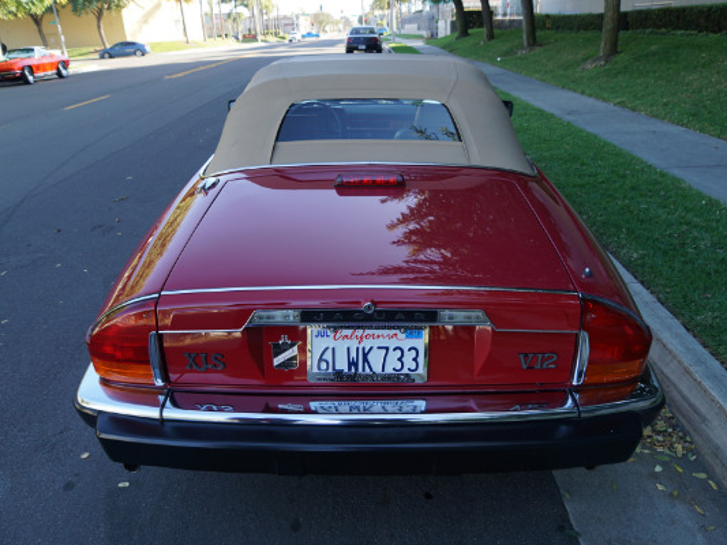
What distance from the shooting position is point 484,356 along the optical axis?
1977 millimetres

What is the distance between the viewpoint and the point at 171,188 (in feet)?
23.4

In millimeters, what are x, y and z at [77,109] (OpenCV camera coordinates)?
(-6682, -3804, 14143)

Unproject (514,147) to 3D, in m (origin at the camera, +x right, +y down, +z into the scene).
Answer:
(0.76, -0.62, 2.98)

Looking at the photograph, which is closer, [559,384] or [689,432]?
[559,384]

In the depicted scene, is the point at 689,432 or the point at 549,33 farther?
the point at 549,33

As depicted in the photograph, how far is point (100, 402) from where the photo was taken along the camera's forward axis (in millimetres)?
2125

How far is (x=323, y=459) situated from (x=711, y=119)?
9413 mm

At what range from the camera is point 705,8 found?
16.7 metres

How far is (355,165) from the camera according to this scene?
9.16 feet

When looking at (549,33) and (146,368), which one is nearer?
(146,368)

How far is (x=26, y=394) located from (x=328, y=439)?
2185 millimetres

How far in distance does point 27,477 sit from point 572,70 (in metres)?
16.3

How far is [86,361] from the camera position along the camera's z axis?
11.8 ft

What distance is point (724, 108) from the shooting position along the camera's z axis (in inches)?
367

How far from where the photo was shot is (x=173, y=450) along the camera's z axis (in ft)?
6.49

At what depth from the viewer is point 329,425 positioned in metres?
1.93

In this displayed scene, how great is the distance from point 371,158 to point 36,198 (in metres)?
5.59

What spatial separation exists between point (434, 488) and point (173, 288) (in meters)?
1.38

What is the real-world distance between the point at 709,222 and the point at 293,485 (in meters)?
4.09

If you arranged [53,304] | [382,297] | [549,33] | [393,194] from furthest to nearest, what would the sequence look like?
[549,33]
[53,304]
[393,194]
[382,297]

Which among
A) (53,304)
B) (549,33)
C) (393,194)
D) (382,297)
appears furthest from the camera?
(549,33)

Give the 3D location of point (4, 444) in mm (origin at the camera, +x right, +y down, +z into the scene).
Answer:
(-1699, 818, 2880)
